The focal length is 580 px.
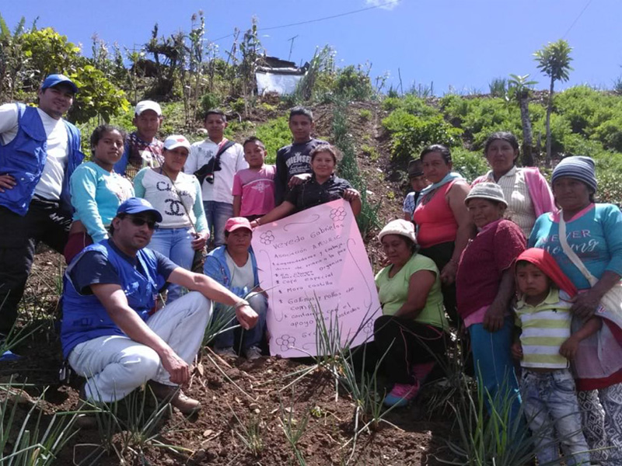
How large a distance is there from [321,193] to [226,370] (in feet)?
5.52

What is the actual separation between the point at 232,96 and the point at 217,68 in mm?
3956

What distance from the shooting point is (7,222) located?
13.1 feet

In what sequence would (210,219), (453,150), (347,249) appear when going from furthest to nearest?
(453,150)
(210,219)
(347,249)

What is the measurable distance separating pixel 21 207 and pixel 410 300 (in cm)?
276

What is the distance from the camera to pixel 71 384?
11.8ft

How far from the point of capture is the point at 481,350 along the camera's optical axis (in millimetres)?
3439

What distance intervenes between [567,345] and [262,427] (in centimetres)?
173

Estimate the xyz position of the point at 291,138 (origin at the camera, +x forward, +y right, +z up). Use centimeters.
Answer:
(1116, -37, 181)

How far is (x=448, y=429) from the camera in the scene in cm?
358

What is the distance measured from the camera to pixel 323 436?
336cm

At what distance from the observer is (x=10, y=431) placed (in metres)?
3.02

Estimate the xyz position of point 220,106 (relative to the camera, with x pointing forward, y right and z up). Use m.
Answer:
(14.59, -2.27, 3.17)

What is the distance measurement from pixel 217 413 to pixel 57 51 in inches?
235

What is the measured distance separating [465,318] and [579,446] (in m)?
0.92

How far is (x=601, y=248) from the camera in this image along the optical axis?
3189mm

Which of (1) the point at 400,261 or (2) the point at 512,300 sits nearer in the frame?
(2) the point at 512,300

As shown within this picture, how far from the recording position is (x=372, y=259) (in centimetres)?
668

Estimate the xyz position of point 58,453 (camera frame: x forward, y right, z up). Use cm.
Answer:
(294, -127, -111)

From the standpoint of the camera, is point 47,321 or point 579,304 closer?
point 579,304

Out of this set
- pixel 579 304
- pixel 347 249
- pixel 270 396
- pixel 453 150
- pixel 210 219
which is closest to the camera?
pixel 579 304

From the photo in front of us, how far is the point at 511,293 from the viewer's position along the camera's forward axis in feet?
11.1

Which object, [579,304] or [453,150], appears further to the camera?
[453,150]
